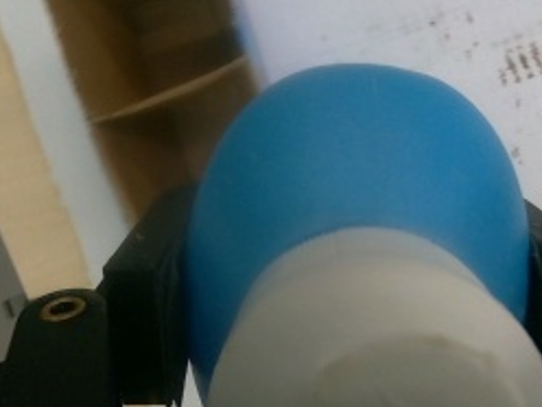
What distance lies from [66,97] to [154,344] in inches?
16.53

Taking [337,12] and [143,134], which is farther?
[337,12]

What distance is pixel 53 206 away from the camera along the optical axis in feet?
1.54

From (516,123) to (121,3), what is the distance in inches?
14.09

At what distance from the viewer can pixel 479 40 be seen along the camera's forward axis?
1.313 feet

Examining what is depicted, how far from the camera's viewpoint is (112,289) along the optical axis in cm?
7.5

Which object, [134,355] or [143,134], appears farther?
[143,134]

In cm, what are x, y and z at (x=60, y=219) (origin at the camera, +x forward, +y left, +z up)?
(47.3, 20.7, -1.6)

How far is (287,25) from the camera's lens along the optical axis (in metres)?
0.41

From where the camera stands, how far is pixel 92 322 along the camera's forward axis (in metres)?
0.07

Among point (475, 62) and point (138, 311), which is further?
point (475, 62)

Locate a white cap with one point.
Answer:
[381, 349]

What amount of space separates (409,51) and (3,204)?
0.42 metres

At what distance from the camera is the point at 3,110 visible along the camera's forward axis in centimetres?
45.3

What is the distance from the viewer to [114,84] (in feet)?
1.07

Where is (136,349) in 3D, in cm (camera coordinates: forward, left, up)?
(7.6, 2.1, -2.3)

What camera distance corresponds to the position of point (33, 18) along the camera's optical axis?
42.8 cm

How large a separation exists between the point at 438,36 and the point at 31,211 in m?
0.42
